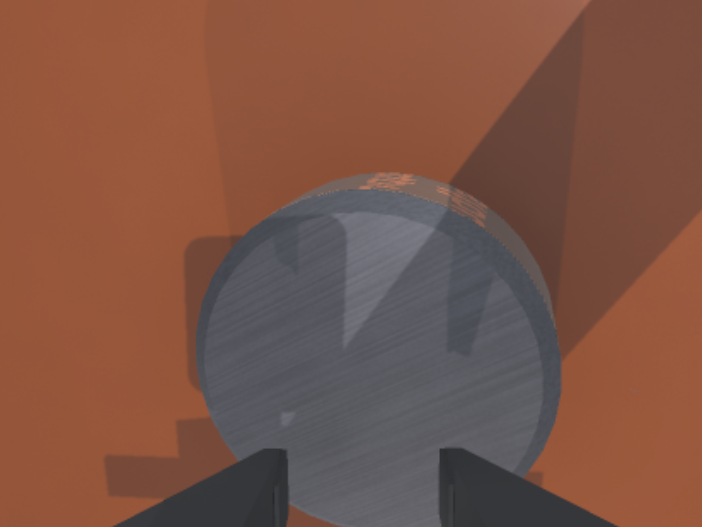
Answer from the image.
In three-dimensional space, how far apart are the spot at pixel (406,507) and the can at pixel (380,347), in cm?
4.1 cm
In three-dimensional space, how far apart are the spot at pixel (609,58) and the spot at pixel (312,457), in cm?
11.4 cm
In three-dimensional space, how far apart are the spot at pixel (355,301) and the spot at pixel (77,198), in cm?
9.5 cm
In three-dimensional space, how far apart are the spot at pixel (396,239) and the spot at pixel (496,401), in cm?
4.1 cm
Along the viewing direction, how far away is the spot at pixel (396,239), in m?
0.145 m
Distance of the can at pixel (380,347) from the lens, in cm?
15.2 cm
